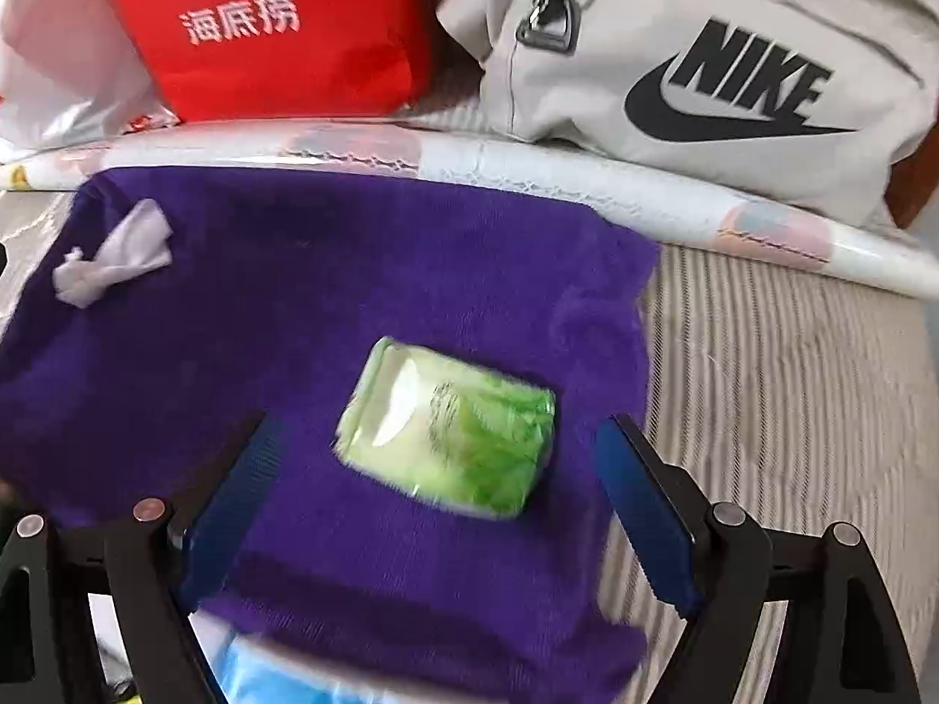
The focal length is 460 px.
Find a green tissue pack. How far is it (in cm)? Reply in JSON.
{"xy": [449, 429], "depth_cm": 16.5}
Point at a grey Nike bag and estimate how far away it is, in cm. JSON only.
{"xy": [713, 34], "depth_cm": 16.9}
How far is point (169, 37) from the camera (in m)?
0.256
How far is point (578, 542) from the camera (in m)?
0.138
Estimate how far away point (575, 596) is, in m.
0.127
